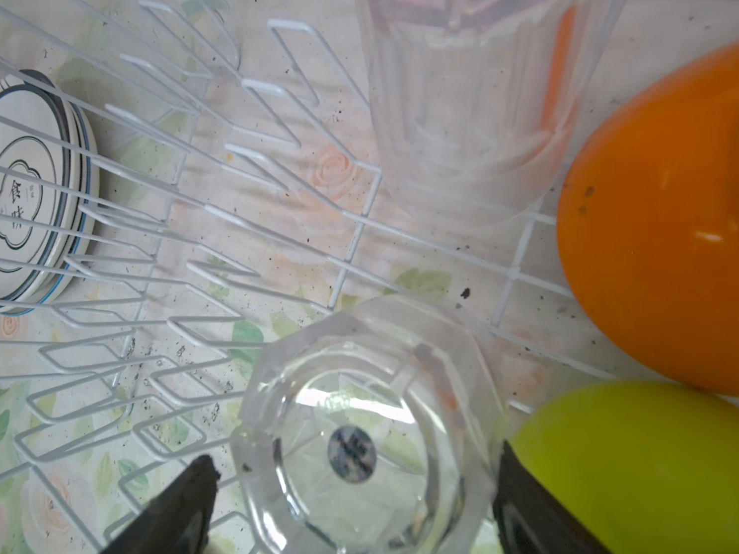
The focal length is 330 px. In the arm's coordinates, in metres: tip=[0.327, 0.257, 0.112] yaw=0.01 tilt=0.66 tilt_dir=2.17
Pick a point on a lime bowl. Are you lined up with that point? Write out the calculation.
Lime bowl: at (659, 468)
Going straight down, the gripper lands at: (348, 474)
Offset right in the image ≈ 0.083 m
Offset up in the image ≈ 0.000 m
Image right, in the arm's axes = (cos(yaw), sin(yaw)) = (cos(0.01), sin(0.01)) = (1.000, 0.010)
Image up, in the arm's axes = (-sin(yaw), cos(yaw)) = (-0.010, 1.000)
Move = offset right × image right + offset up × image up = 0.083 × (1.000, 0.010) + 0.000 × (-0.010, 1.000) = (0.083, 0.001) m
Target = tip + move = (0.327, 0.257) + (0.083, 0.001) = (0.410, 0.258) m
Distance to move = √(0.083² + 0.001²) = 0.083 m
Lined up (within 0.02 m)? 0.083 ≥ 0.02, so no
